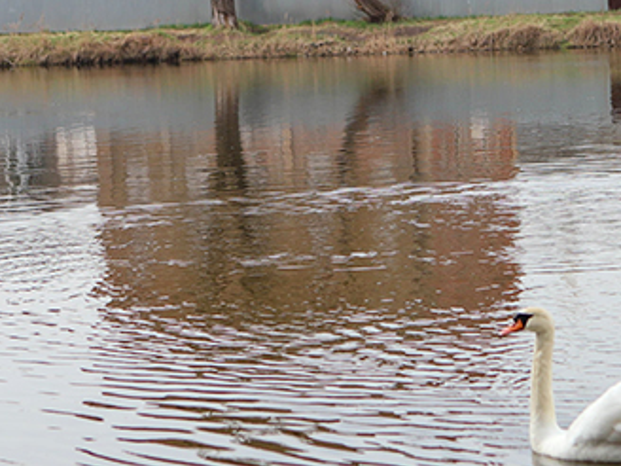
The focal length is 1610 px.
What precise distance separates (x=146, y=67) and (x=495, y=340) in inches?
1616

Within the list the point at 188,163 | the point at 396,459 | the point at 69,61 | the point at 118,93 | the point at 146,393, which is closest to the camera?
the point at 396,459

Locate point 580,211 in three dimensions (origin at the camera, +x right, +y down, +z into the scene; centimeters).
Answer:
(286, -23, 1708)

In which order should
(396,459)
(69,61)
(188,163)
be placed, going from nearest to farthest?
(396,459) < (188,163) < (69,61)

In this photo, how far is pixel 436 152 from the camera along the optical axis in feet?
76.9

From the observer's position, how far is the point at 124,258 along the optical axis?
15.9m

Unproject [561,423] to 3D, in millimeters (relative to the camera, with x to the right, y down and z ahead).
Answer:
(1434, 1084, 9284)

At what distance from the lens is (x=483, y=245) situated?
15.4m

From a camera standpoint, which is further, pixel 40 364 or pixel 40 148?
pixel 40 148

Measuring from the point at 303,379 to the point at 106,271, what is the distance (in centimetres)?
502

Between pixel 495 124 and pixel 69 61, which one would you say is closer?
pixel 495 124

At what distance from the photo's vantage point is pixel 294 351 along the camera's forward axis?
11.4 metres

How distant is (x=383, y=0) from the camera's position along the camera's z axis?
56.9m

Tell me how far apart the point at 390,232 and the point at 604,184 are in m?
3.65

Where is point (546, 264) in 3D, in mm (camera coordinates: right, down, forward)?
(2057, 272, 14087)

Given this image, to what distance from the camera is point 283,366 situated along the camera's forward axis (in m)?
11.0

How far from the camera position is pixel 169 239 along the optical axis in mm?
16952

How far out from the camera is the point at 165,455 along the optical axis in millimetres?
9162

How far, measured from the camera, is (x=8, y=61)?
5421cm

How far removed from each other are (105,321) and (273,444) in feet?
13.2

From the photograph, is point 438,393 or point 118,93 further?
point 118,93

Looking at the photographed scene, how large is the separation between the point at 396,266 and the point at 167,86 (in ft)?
92.1

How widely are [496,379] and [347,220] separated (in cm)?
726
